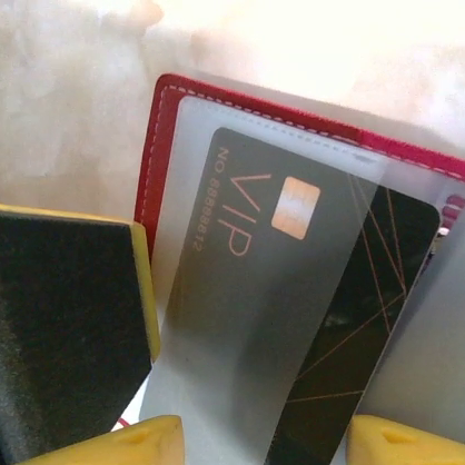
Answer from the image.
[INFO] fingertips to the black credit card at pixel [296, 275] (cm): 4
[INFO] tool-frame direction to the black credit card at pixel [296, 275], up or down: up
